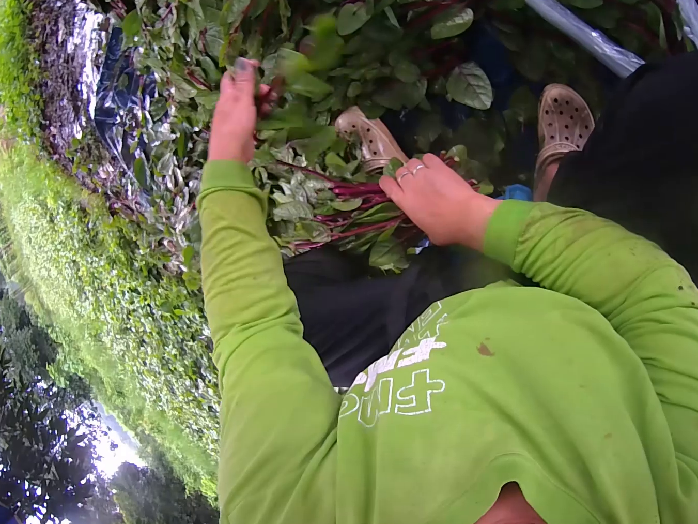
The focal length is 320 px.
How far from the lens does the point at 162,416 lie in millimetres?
4939

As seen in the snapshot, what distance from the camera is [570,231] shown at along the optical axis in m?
0.24

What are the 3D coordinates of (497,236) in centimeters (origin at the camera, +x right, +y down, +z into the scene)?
(15.1, -2.6, 29.9)

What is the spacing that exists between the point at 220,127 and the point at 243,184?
76mm

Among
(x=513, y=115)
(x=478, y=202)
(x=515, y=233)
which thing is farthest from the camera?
(x=513, y=115)

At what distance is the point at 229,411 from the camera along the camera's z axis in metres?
0.24

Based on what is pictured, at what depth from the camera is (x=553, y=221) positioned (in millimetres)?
251

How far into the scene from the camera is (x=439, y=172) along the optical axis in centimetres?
37.9

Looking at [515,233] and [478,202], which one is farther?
[478,202]

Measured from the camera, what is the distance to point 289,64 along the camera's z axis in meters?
0.31

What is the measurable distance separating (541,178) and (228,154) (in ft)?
1.59

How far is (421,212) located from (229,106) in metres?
0.27

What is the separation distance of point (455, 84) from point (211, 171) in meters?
0.42

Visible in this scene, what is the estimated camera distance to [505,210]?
28.9 cm

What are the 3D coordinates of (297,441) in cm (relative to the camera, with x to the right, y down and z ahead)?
(-3.9, 13.3, 20.6)

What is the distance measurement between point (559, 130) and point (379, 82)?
33.3cm

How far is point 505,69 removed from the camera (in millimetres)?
420

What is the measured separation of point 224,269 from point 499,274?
1.020 feet

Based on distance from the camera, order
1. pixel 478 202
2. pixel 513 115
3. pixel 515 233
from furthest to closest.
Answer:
1. pixel 513 115
2. pixel 478 202
3. pixel 515 233

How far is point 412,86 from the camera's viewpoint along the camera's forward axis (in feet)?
1.65

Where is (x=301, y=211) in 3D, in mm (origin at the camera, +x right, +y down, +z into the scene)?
(-84, -88, 551)
